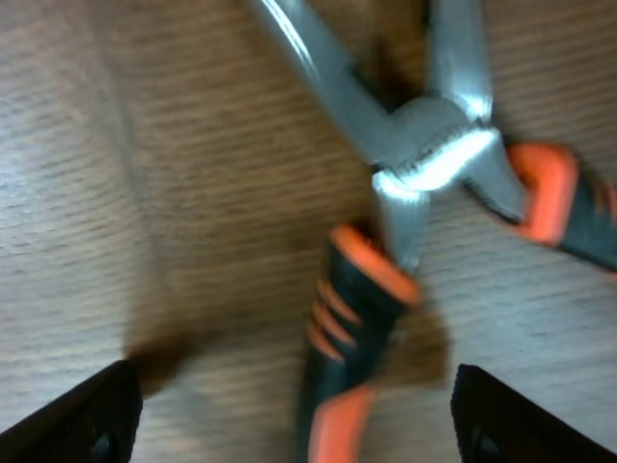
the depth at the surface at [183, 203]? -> roughly 0.086m
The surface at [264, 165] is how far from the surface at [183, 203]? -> roughly 0.019m
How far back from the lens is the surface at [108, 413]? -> roughly 0.078m
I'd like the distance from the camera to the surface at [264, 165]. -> roughly 0.085m
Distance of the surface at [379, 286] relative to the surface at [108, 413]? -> roughly 0.057m
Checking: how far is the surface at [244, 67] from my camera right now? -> roughly 0.079m
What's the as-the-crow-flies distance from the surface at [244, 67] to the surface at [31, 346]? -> roughly 0.078m
